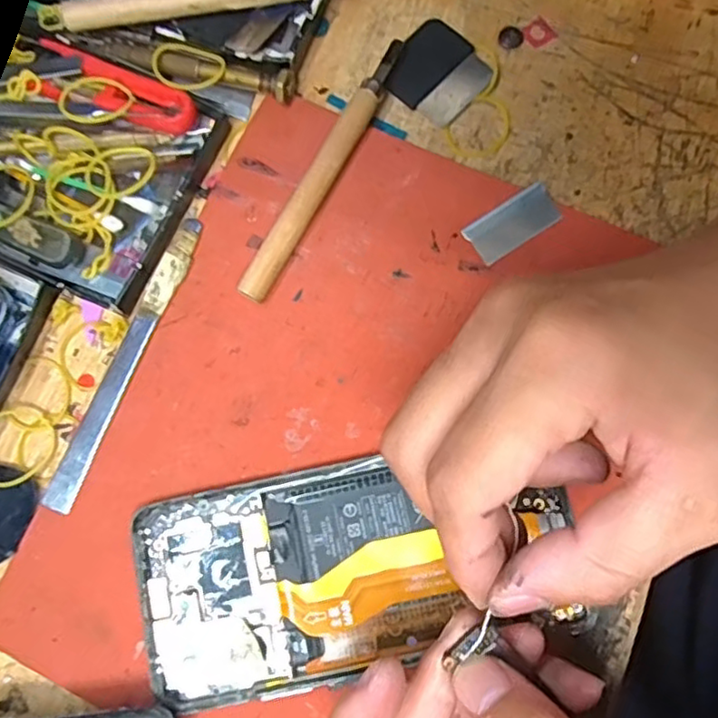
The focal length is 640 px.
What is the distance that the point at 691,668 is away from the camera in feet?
1.016

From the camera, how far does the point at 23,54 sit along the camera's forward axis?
0.902 feet

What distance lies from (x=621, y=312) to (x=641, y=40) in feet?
0.613

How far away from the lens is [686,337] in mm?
151

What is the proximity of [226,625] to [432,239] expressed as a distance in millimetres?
168

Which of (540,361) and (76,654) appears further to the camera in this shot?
(76,654)

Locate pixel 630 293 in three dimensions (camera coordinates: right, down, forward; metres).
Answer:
(0.067, -0.016, 0.158)

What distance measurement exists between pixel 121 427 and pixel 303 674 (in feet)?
0.380

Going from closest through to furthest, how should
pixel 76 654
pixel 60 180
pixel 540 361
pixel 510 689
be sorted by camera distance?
pixel 540 361 → pixel 510 689 → pixel 76 654 → pixel 60 180

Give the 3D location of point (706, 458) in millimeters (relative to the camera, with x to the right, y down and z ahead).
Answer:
(84, 24, 156)

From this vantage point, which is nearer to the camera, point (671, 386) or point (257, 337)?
point (671, 386)

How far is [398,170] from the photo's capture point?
26.9 cm

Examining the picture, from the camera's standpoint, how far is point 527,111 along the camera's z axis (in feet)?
0.905

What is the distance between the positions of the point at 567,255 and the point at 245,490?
157mm

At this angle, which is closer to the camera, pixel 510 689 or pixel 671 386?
pixel 671 386

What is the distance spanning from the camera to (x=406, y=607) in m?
0.231

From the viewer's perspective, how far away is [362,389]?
255 millimetres

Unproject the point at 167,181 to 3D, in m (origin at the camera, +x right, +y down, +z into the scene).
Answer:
(-0.081, -0.074, 0.271)

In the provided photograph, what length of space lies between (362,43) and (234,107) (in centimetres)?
6.3

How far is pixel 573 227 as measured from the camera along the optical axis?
0.857 ft

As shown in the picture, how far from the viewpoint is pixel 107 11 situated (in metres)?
0.264

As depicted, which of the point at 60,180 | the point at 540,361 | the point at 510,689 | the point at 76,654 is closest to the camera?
the point at 540,361

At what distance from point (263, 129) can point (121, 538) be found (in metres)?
0.176
